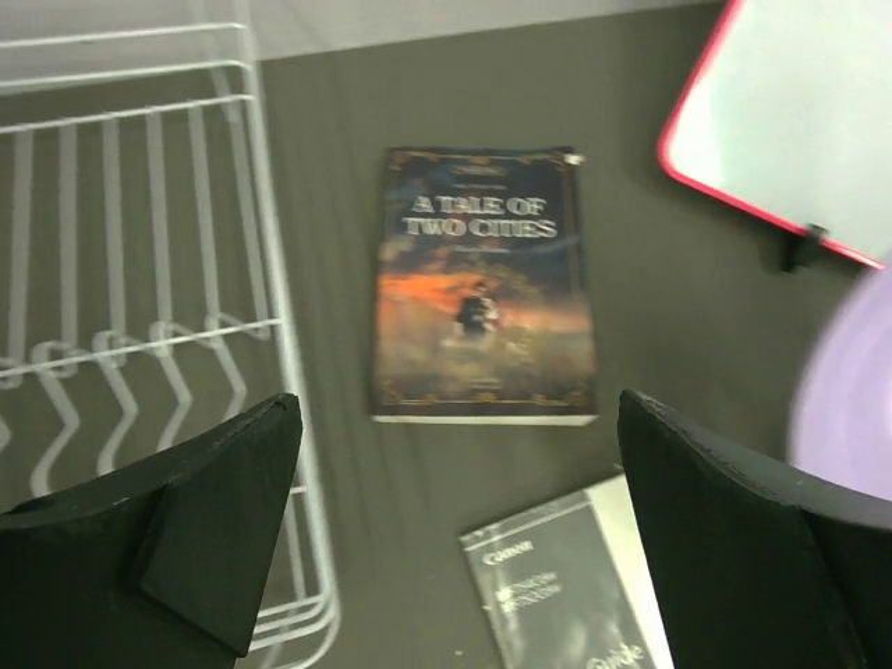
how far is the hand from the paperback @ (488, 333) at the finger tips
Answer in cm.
22.4
